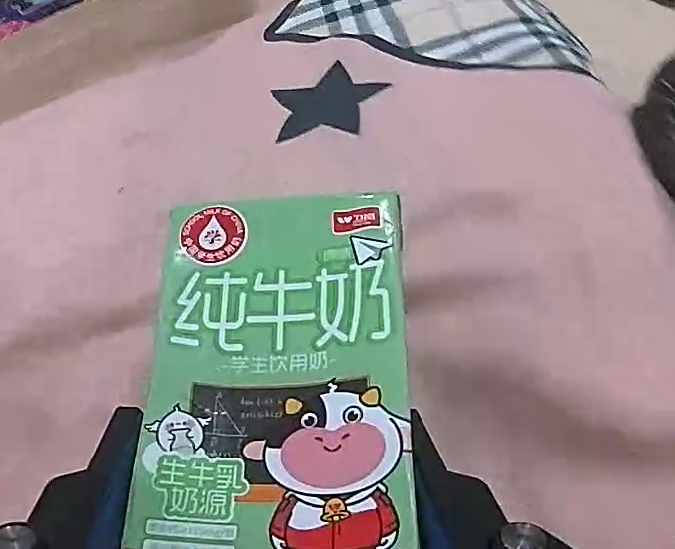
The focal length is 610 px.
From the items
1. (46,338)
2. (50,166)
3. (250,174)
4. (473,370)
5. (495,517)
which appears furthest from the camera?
(50,166)

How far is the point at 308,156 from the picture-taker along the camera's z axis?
0.681ft

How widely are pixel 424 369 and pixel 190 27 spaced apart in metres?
0.226

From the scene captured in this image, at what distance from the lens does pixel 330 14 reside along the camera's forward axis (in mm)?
266

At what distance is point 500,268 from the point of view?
154mm

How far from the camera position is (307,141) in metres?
0.213

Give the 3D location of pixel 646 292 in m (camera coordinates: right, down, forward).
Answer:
(0.074, 0.005, 0.133)

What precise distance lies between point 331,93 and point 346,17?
6.0cm

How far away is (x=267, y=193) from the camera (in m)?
0.201

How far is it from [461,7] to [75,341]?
0.203 metres

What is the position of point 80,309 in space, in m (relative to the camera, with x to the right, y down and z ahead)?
(-0.084, 0.012, 0.189)

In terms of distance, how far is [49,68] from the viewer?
289 millimetres

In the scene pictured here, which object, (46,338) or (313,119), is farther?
(313,119)

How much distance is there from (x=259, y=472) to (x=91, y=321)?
113 millimetres

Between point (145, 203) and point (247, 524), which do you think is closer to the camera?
point (247, 524)

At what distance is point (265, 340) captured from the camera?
0.347 feet

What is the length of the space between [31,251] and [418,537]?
0.190 m

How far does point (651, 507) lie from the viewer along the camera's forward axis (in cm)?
10.7

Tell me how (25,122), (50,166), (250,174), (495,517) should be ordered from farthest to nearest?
(25,122) > (50,166) > (250,174) > (495,517)

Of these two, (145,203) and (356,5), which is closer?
(145,203)

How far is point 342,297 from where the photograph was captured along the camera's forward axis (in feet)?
0.358

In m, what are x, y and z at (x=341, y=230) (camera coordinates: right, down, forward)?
(0.001, -0.008, 0.118)

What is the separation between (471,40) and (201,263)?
0.539ft
